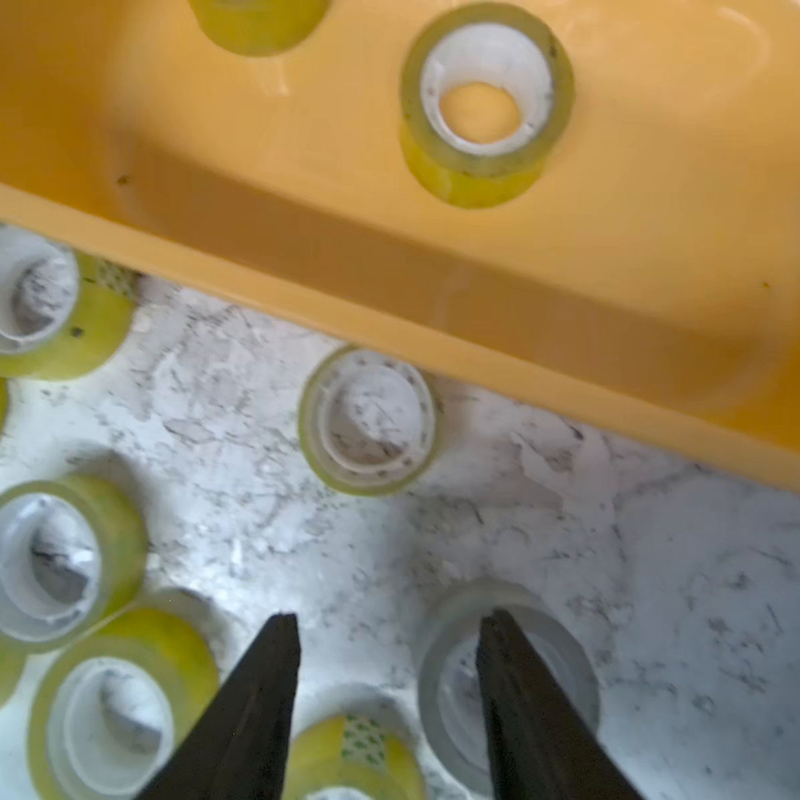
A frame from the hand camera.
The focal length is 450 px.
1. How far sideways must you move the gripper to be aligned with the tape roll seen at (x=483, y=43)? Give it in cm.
Roughly 2.5 centimeters to the right.
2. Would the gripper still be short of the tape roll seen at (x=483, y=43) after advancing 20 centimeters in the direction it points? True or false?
false
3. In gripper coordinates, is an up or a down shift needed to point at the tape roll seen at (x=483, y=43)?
Shift up.
